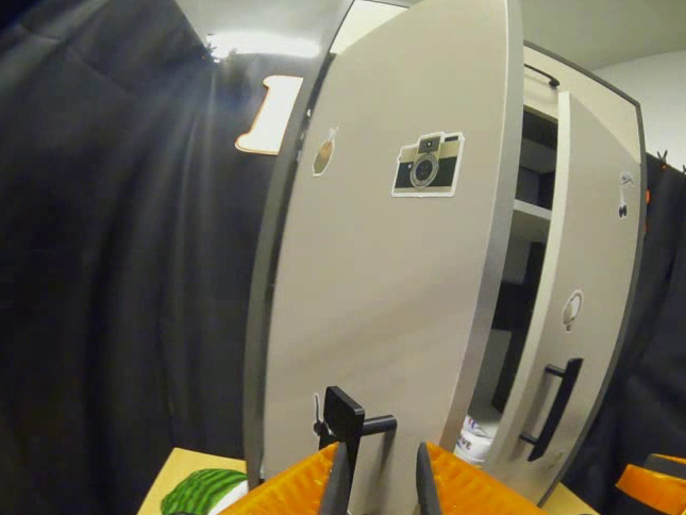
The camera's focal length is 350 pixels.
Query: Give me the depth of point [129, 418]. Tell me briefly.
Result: About 65.0 cm.
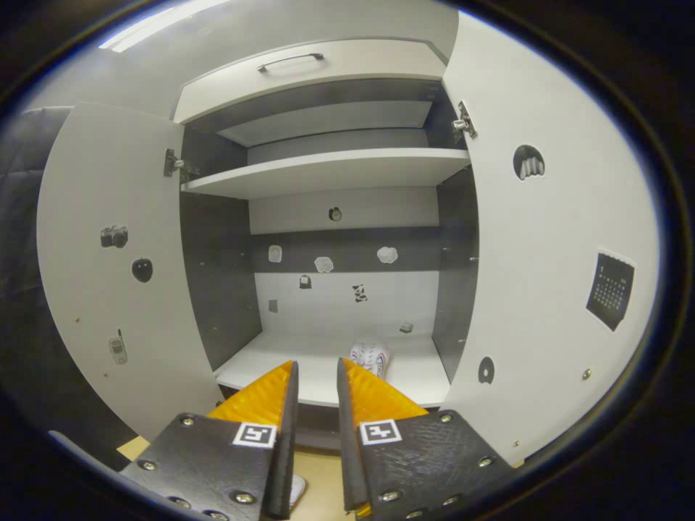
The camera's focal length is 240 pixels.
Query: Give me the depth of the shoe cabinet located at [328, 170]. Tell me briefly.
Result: About 37.2 cm.
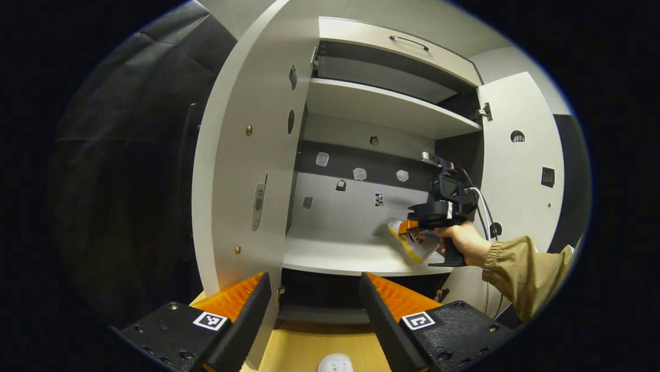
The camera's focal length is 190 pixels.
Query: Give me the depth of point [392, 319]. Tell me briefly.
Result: About 6.9 cm.
